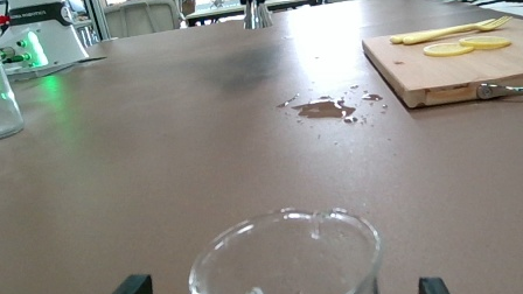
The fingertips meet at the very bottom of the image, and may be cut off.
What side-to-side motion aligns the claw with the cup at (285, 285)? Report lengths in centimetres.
0.3 cm left
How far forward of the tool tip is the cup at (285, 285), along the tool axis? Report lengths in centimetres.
1.4 cm
